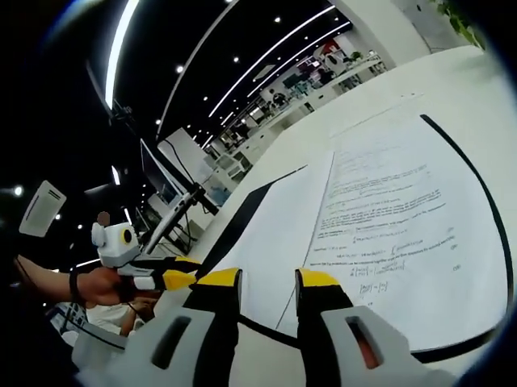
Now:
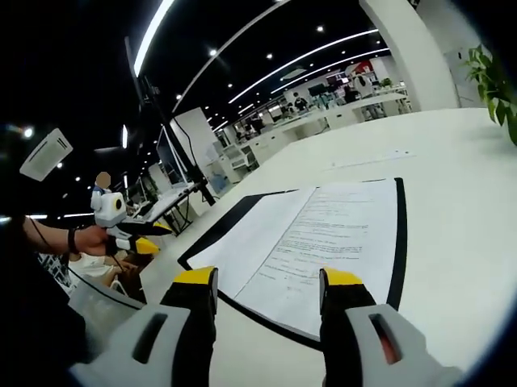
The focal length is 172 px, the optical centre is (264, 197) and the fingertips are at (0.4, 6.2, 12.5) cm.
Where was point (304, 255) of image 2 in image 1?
[366, 230]
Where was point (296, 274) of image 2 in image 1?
[366, 262]
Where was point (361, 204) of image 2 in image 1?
[399, 148]
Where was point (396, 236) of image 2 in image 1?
[467, 164]
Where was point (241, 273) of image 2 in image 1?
[276, 282]
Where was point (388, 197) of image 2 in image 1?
[425, 133]
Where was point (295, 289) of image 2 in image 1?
[376, 285]
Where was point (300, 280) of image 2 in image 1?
[377, 269]
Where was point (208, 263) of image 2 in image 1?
[230, 266]
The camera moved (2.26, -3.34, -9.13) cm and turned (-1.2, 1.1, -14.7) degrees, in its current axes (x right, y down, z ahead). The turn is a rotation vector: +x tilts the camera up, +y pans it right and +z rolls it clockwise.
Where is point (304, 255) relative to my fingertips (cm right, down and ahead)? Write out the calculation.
Match in image 1: (366, 230)
Lens distortion: too large to triangulate
Estimated depth ~ 22.7 cm
Right of the camera ~ 5.5 cm
Down from the camera ~ 8.2 cm
Offset = (right, down, depth) - fingertips = (5.5, 8.2, 22.7) - (0.4, 6.2, 12.5) = (5.1, 2.0, 10.2) cm
Between the fingers? no
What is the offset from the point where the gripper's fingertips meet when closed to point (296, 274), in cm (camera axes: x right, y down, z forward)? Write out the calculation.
Match in image 1: (366, 262)
Lens distortion: too large to triangulate
Estimated depth ~ 20.4 cm
Right of the camera ~ 4.1 cm
Down from the camera ~ 10.0 cm
Offset = (right, down, depth) - fingertips = (4.1, 10.0, 20.4) - (0.4, 6.2, 12.5) = (3.7, 3.8, 7.9) cm
Between the fingers? no
